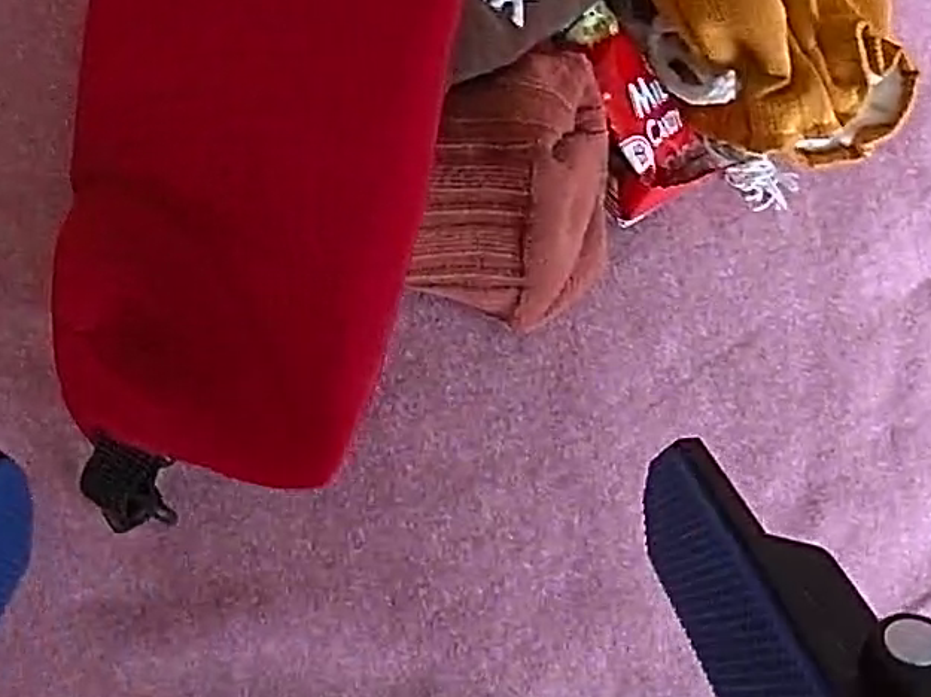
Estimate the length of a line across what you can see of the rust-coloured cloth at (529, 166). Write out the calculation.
Physical size ~ 6.1 cm
Edges: (496, 319), (556, 46)
Size in pixels = sqrt((556 - 496)**2 + (319 - 46)**2) = 280 px
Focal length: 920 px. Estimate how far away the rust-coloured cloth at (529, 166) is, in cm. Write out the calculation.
Distance = focal length * physical size / size in pixels = 920 * 6.1 / 280 = 20.0 cm
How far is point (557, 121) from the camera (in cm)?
18.3
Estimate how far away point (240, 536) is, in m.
0.197
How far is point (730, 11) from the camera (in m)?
0.189
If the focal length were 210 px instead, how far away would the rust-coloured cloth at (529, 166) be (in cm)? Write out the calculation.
Distance = focal length * physical size / size in pixels = 210 * 6.1 / 280 = 4.6 cm
